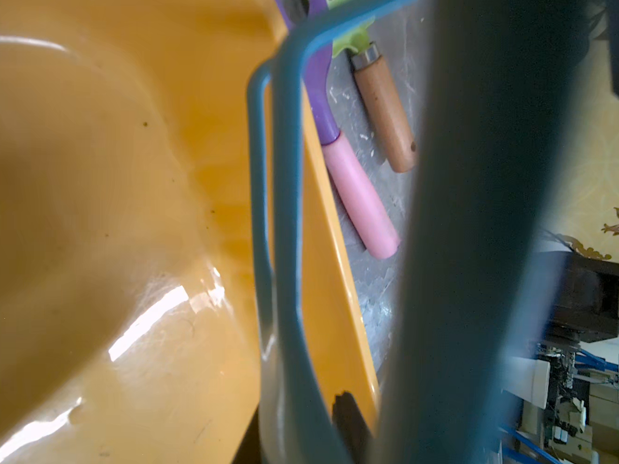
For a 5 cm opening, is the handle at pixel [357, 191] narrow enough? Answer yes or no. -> Yes.
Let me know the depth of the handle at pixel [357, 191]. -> 199 mm.
